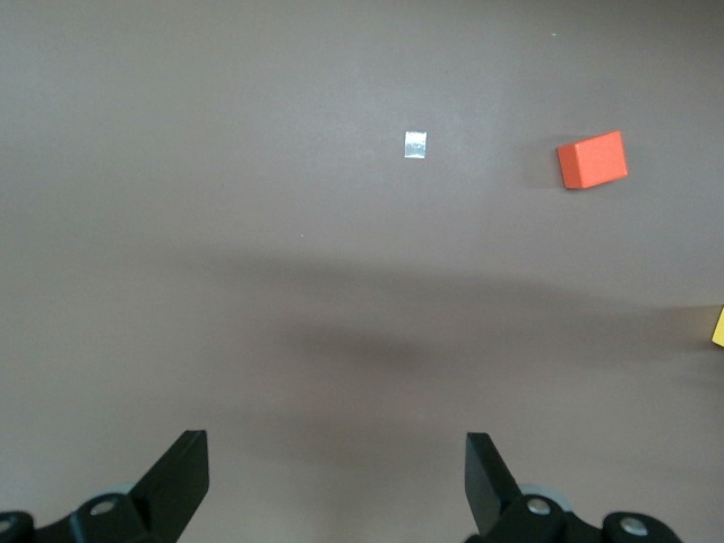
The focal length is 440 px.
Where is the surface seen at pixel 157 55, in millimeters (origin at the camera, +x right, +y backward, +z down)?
(-242, -506, -257)

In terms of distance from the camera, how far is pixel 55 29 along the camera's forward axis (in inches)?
19.85

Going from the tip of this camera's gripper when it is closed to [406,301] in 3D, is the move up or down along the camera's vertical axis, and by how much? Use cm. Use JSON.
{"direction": "up", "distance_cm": 3.1}

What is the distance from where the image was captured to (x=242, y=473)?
2.008ft

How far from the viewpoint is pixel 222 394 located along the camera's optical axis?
589 mm

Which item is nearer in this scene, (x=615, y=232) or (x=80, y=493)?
(x=615, y=232)

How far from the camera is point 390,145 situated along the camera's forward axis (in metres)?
0.519

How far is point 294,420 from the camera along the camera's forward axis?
593mm

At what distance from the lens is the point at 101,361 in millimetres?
585

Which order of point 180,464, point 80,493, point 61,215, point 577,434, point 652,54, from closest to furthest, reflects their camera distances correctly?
1. point 180,464
2. point 652,54
3. point 61,215
4. point 577,434
5. point 80,493

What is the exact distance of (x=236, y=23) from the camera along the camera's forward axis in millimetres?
497

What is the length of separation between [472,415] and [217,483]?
36.9 cm

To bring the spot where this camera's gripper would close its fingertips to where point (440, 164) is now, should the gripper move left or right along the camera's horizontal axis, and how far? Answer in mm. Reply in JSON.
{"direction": "right", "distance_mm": 100}

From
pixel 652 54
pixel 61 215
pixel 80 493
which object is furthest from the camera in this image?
pixel 80 493

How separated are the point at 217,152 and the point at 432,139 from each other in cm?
25.8

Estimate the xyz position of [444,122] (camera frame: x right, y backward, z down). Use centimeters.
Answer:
(9.2, -51.3, -18.0)

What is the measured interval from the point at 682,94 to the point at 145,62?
2.045 feet

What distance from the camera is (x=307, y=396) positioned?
0.586 m

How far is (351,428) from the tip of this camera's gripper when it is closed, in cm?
45.2

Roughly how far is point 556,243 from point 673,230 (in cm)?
14.3

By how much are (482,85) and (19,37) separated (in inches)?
21.23

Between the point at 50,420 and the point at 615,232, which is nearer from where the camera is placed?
the point at 615,232

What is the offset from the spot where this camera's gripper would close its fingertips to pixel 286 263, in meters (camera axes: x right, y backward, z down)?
(-0.088, -0.386, -0.079)

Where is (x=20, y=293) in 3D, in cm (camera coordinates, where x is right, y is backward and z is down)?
(-45.2, -56.9, 2.2)

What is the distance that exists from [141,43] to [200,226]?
8.64 inches

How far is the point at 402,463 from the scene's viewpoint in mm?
601
